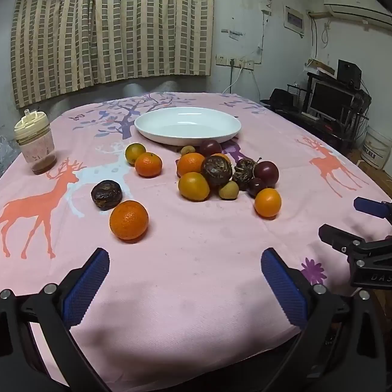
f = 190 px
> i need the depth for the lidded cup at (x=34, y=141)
24cm
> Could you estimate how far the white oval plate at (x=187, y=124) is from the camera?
47cm
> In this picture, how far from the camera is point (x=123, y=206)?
19cm
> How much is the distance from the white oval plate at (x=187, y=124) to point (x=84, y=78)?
85cm
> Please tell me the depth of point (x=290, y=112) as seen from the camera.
114cm
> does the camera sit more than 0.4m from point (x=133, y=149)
no
